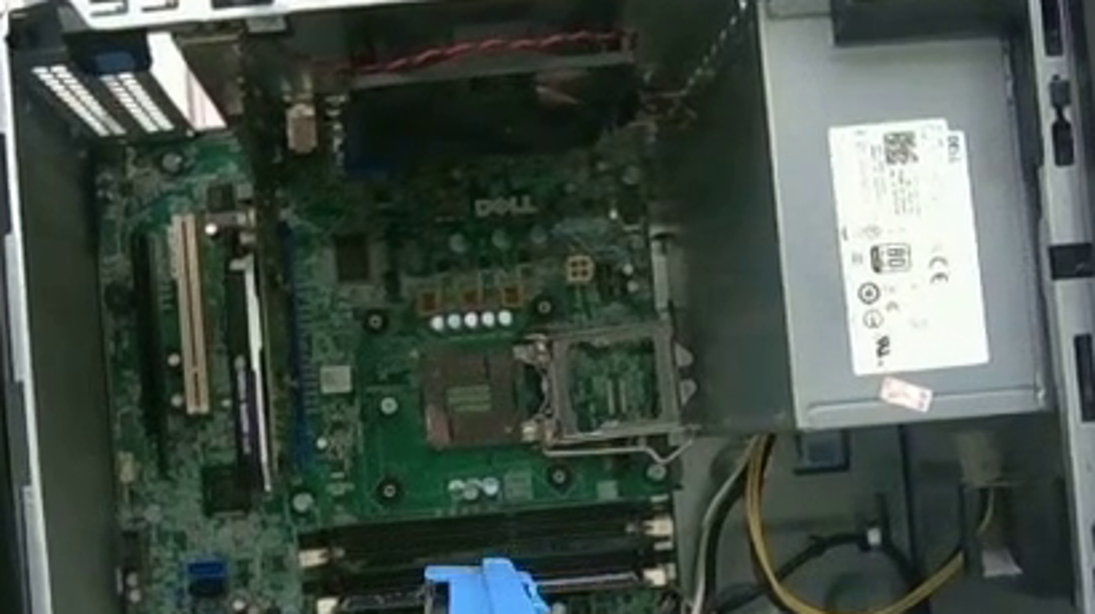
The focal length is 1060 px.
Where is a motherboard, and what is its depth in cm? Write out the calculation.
Position in the image: (385, 375)
Endpoints: (112, 415), (682, 377)
Apparent size = √((682 − 112)² + (415 − 377)²) = 571 px
Actual size ≈ 24.6 cm
Depth = focal length × actual size / apparent size = 1060 × 24.6 / 571 = 45.7 cm
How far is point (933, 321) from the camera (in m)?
0.327
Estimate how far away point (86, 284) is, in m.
0.447
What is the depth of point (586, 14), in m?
0.330
